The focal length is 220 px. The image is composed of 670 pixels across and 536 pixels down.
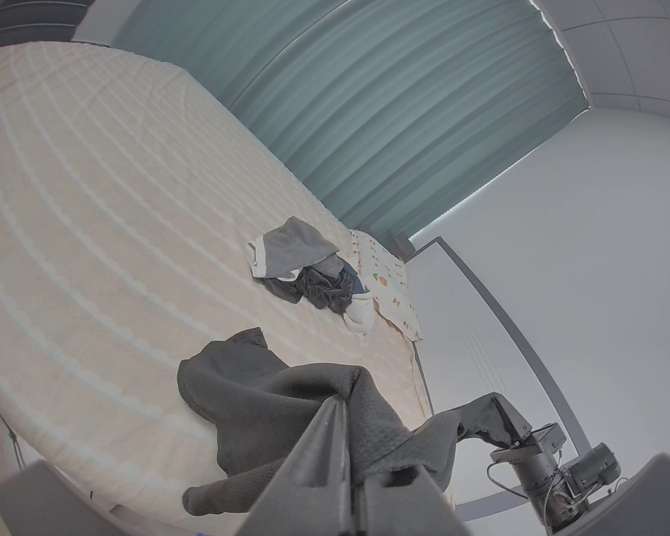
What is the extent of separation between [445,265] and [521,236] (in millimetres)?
453

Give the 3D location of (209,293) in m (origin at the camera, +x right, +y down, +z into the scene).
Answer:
(-0.231, 0.045, 0.382)

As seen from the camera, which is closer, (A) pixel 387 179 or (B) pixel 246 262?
(B) pixel 246 262

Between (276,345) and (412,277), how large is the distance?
3.701ft

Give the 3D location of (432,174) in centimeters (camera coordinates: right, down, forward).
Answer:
(74.1, -73.2, 157.0)

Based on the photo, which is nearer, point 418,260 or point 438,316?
point 438,316

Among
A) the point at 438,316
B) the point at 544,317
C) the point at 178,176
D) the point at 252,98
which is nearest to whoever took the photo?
the point at 178,176

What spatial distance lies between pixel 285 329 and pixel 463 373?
69.5 centimetres

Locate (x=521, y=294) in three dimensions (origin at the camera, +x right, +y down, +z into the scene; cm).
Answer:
(78.3, 10.1, 75.3)

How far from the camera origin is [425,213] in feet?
5.691

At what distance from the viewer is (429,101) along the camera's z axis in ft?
4.276

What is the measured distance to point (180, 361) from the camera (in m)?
0.267

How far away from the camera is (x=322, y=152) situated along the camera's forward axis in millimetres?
1545

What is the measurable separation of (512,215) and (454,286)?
612 mm

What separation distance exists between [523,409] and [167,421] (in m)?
0.869

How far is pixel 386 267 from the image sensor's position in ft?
4.088

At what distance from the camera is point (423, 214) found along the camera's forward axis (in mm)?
1739

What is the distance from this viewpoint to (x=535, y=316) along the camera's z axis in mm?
645

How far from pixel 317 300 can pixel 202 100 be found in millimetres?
1188

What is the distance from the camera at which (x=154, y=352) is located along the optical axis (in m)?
0.245

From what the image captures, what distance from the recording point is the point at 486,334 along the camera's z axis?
0.755 metres

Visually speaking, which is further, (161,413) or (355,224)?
(355,224)

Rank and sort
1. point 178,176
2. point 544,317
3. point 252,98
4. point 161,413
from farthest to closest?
point 252,98 > point 544,317 > point 178,176 > point 161,413
